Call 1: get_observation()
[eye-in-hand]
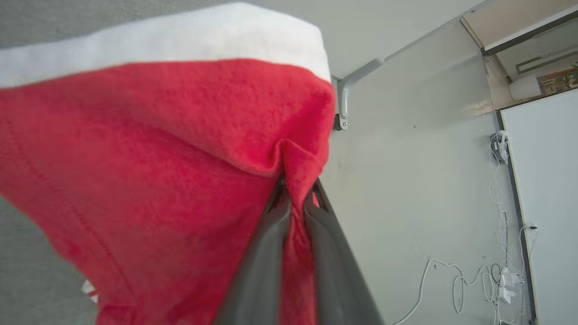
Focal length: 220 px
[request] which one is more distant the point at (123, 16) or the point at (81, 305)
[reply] It's the point at (123, 16).
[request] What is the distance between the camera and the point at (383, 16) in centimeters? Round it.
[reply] Somewhere near 57 cm.
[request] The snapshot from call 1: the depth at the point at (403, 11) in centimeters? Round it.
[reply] 57 cm from the camera.
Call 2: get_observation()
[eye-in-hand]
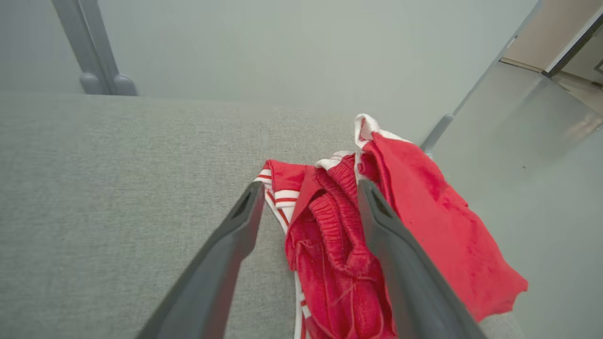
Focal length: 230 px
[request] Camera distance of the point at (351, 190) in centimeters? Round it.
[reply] It's about 17 cm away.
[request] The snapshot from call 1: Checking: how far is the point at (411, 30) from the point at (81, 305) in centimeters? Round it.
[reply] I'd say 80 cm.
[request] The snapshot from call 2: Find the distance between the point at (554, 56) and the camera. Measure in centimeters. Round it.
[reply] That's 270 cm.
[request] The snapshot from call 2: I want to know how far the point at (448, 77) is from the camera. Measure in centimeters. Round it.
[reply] Roughly 66 cm.
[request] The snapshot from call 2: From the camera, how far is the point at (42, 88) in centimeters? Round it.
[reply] 50 cm, roughly.
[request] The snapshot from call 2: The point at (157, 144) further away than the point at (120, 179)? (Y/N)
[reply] Y
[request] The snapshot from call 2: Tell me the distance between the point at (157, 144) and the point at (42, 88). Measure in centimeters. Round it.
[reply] It comes to 53 cm.
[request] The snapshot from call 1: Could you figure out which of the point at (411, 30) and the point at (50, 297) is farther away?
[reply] I'd go with the point at (411, 30).
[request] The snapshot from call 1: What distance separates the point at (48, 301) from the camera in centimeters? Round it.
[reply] 13 cm or so.
